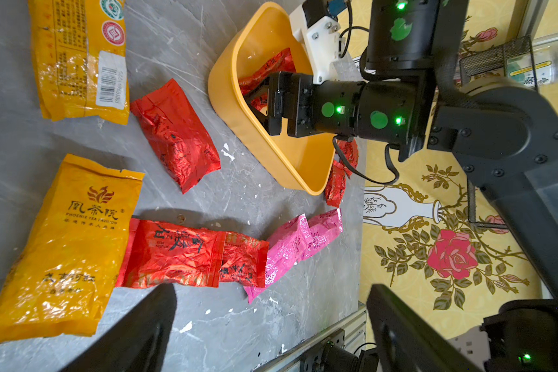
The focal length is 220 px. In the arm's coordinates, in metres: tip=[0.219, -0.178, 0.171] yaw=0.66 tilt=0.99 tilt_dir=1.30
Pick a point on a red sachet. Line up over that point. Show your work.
Red sachet: at (176, 134)
Where the gripper would land: (131, 240)
Gap right in the image: about 0.028 m
Gap up in the image: about 0.091 m
Image right, in the arm's axes = (cos(yaw), sin(yaw)) = (cos(0.66), sin(0.66)) = (0.790, 0.613)
Image up, in the arm's axes = (-sin(yaw), cos(yaw)) = (-0.613, 0.790)
Move = gap right * image right + gap up * image up = 0.028 * (0.790, 0.613) + 0.091 * (-0.613, 0.790) = (-0.034, 0.089) m
New position = tip + move = (0.219, -0.178) + (-0.034, 0.089) = (0.185, -0.089) m
Distance to move = sqrt((-0.034)^2 + 0.089^2) = 0.095 m
Lined up before moving (within 0.02 m)? 0.095 >= 0.02, so no
